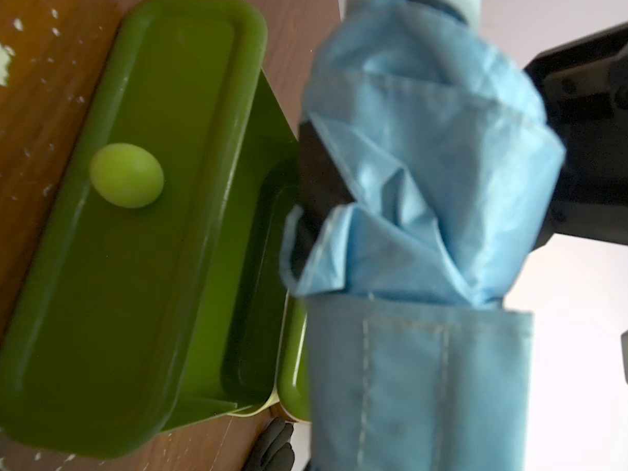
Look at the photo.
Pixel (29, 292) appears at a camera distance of 169 mm.
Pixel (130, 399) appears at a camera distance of 146 mm.
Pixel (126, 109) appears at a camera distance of 193 mm.
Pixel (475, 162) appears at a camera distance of 57 mm.
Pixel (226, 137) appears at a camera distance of 171 mm.
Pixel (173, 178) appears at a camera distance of 174 mm.
